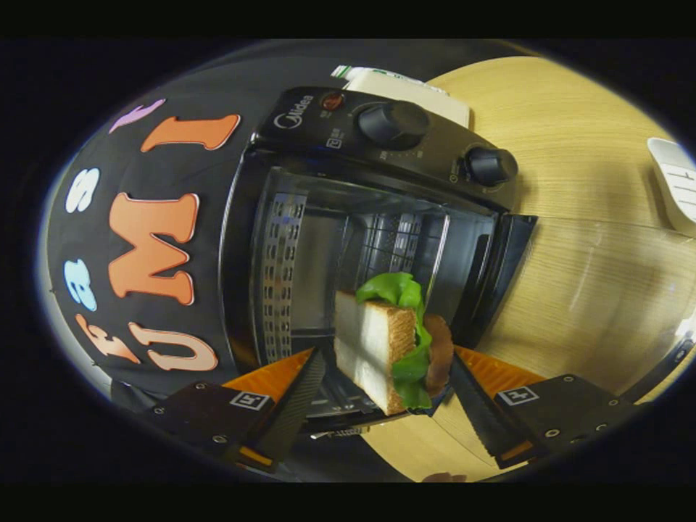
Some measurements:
- whats closer to the camera the big knob at (393, 124) or the smaller knob at (490, 165)
[A] the big knob
[B] the smaller knob
- [A]
- What's the camera's distance to the little red indicator light at (332, 101)?
[A] 0.097 metres
[B] 0.029 metres
[C] 0.177 metres
[D] 0.053 metres
- [A]
- Work out how far the spot at pixel (570, 177) is from the camera's viewpoint.
[A] 0.108 metres
[B] 0.186 metres
- [A]
- Which is the far one, the spot at pixel (517, 288) or the spot at pixel (467, 176)?
[A] the spot at pixel (517, 288)
[B] the spot at pixel (467, 176)
- [A]
